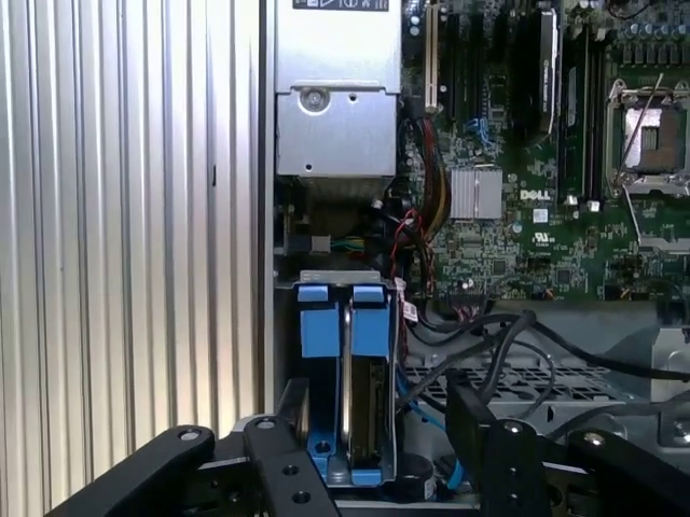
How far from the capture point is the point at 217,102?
1.252 ft

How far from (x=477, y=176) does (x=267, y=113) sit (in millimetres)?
215

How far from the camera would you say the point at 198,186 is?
382 mm

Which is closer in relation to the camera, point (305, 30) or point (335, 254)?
point (305, 30)

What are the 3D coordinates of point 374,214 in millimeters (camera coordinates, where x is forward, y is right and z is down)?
(321, 23, -37)

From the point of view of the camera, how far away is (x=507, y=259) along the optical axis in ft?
1.24

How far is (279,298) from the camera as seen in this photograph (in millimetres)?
239

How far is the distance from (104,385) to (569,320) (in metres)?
0.43

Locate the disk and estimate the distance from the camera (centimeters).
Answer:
(364, 410), 24.3 centimeters

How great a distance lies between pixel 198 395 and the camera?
0.39m

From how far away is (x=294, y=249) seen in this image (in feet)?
0.82

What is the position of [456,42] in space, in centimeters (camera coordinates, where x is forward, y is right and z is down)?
(36.8, 9.7, -19.3)

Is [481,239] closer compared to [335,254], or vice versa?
[335,254]

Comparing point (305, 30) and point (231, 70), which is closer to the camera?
point (305, 30)

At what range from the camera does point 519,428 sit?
109 millimetres

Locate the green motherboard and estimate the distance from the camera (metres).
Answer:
[539,215], 0.374 metres

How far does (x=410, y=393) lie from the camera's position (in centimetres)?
25.9

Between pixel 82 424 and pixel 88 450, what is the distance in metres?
0.03

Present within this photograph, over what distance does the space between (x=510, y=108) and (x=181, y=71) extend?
29.2 centimetres
